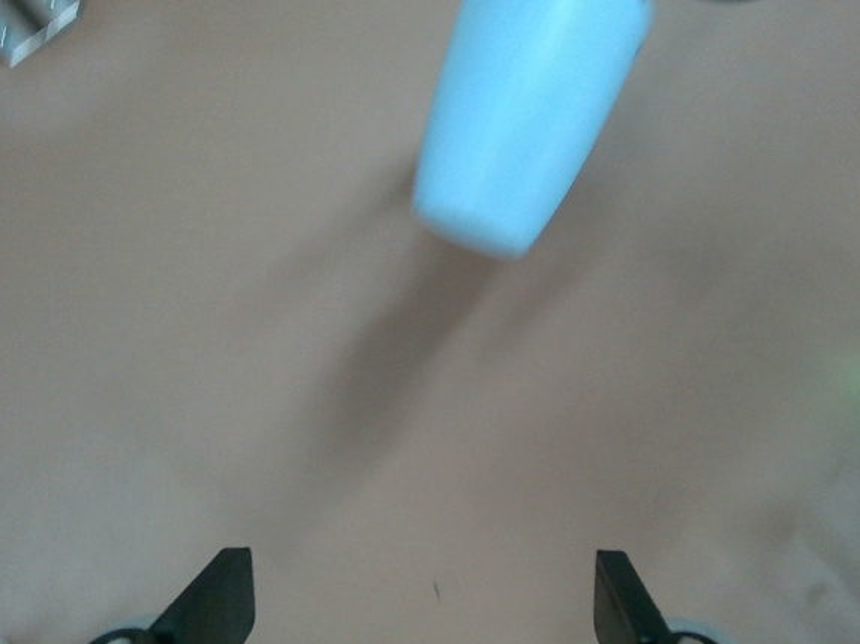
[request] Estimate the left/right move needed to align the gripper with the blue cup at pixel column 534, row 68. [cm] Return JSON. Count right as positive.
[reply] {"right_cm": 4.5}
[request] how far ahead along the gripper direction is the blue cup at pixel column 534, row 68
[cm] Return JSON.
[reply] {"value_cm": 12.3}
